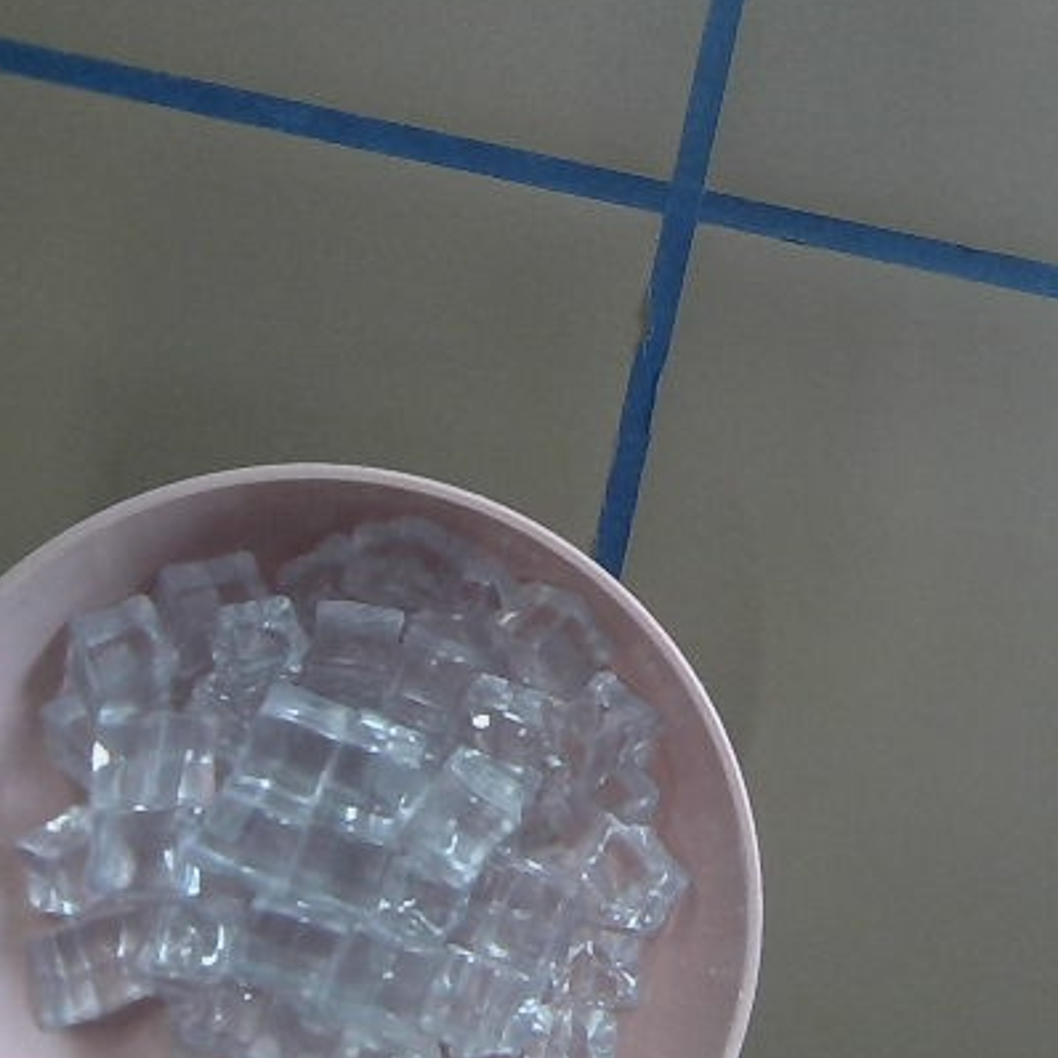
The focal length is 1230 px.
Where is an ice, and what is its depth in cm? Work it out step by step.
Pixel: (86, 976)
Opposite edges: (30, 980), (135, 953)
Size in the image = sqrt((135 - 30)**2 + (980 - 953)**2) = 108 px
Physical size ~ 2.8 cm
Depth = focal length * physical size / size in the image = 1230 * 2.8 / 108 = 31.9 cm
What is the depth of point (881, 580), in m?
0.380
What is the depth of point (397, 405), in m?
0.373
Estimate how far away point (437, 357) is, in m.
0.374
